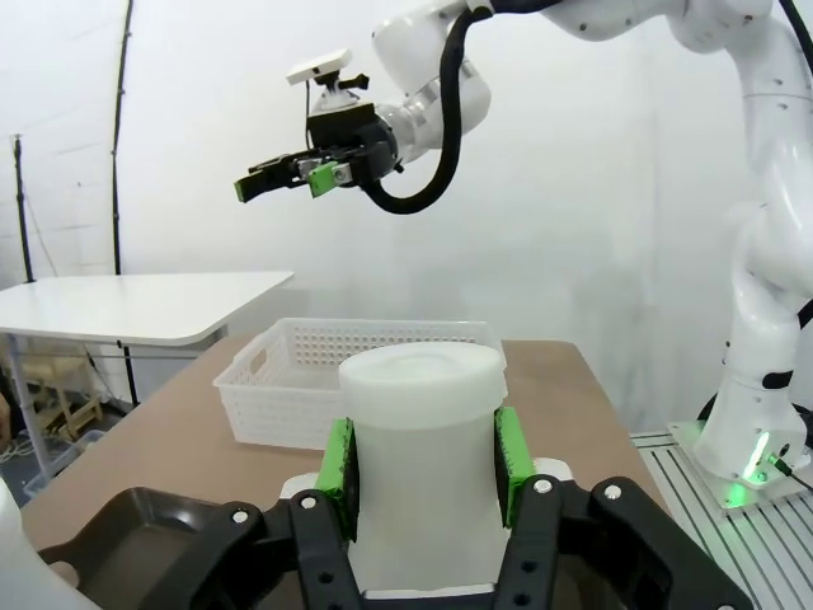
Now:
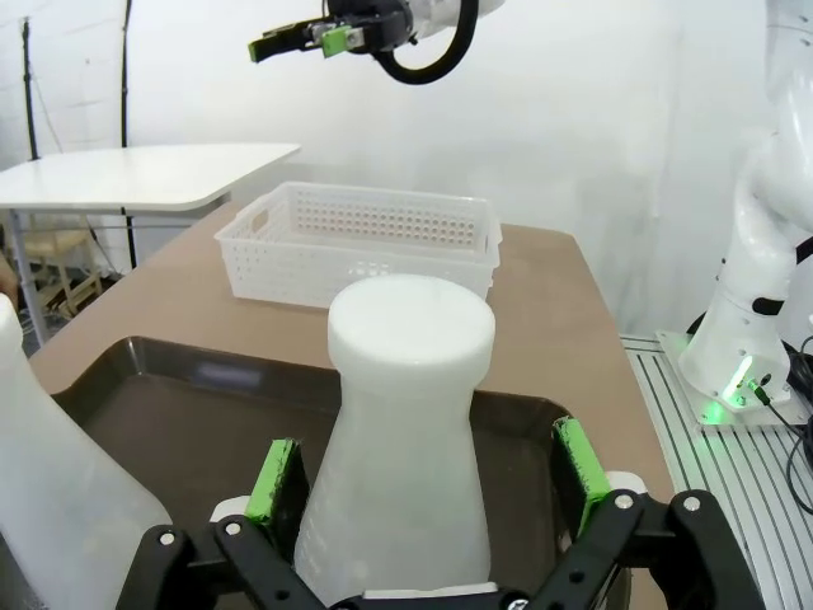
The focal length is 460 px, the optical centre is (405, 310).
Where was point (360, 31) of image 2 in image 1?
[346, 166]
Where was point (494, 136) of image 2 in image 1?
[483, 247]
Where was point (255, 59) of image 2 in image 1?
[243, 198]
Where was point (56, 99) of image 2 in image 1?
[50, 221]
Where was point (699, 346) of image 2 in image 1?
[713, 431]
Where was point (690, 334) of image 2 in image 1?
[702, 421]
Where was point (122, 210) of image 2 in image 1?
[118, 343]
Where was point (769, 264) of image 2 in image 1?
[773, 338]
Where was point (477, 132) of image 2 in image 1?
[465, 245]
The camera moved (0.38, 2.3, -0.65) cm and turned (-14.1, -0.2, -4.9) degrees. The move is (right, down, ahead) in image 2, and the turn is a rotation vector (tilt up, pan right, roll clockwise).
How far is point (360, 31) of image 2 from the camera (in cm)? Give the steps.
In image 1: (346, 166)
Lens distortion: too large to triangulate
Depth by eye ≈ 36.7 cm
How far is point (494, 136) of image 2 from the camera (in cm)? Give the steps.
In image 1: (483, 247)
Lens distortion: too large to triangulate
Depth by eye ≈ 137.0 cm
